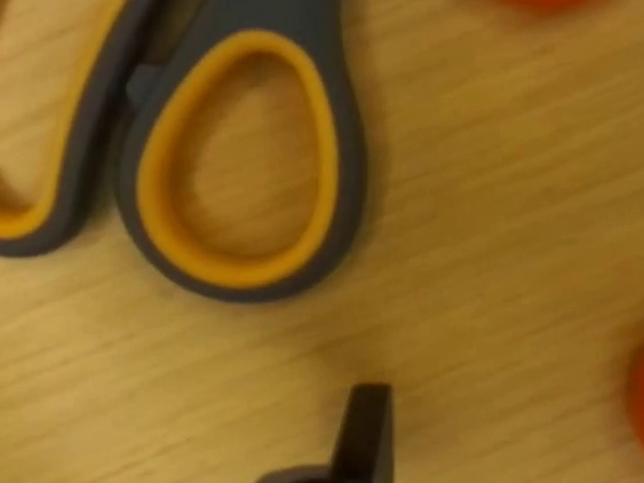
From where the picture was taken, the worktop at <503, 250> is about 14.9 cm away.
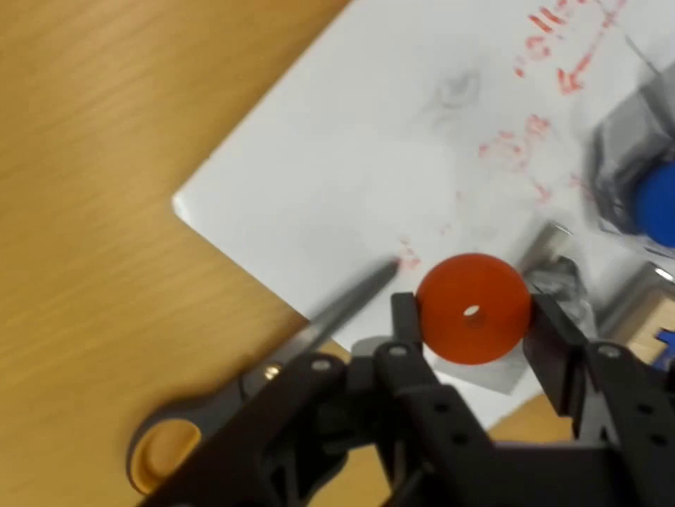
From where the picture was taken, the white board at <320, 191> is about 22.1 cm away.
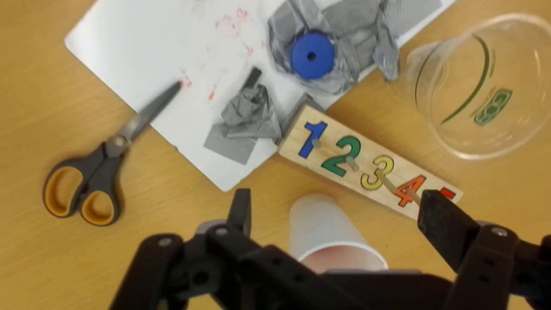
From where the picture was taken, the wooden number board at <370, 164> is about 32.0 cm away.
